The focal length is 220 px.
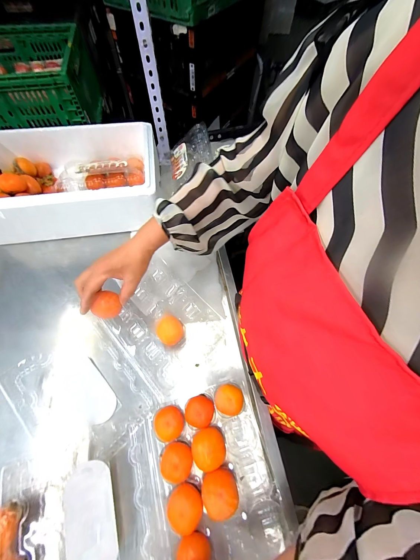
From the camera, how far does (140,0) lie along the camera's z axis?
44.4 cm

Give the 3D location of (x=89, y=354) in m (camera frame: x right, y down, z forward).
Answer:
(-0.252, 0.157, 0.453)

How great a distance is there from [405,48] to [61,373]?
62.0cm

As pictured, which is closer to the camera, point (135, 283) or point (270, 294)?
point (270, 294)

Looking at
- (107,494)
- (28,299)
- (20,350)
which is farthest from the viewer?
(28,299)

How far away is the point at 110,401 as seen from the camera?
1.360ft

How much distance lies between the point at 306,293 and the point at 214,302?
1.041 feet

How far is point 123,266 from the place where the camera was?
1.194 feet

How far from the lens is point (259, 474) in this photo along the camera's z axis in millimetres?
369

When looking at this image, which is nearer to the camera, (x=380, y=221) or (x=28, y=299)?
(x=380, y=221)

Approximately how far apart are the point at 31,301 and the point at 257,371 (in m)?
0.53

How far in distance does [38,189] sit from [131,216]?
0.927ft

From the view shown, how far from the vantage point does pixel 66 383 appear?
0.43 meters

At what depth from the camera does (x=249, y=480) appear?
1.187 feet

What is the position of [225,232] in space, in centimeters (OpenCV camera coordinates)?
(3.2, -9.9, 45.2)

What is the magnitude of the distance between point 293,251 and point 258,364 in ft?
0.55

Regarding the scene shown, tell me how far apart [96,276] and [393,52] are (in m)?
0.40

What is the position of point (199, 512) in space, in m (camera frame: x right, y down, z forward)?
(-0.016, 0.338, 0.314)

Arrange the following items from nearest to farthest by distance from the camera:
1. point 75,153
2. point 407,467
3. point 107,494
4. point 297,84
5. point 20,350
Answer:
point 407,467 < point 297,84 < point 107,494 < point 20,350 < point 75,153

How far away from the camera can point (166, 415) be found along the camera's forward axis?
0.37m

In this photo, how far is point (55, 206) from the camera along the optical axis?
498mm

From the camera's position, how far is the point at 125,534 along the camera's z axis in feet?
1.13

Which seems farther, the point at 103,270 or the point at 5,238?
the point at 5,238
